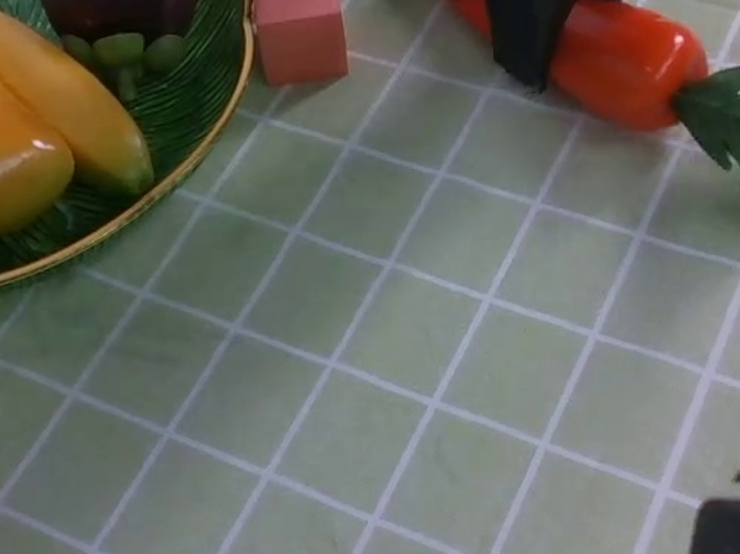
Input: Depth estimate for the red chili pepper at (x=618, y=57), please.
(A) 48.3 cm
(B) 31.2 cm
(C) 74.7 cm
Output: A
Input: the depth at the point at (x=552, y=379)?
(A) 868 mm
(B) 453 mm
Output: B
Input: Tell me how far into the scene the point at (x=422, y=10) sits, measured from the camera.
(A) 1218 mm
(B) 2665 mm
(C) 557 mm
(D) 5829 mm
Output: C
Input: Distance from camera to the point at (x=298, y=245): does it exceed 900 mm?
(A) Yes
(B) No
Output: B
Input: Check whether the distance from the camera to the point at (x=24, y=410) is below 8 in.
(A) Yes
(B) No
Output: B
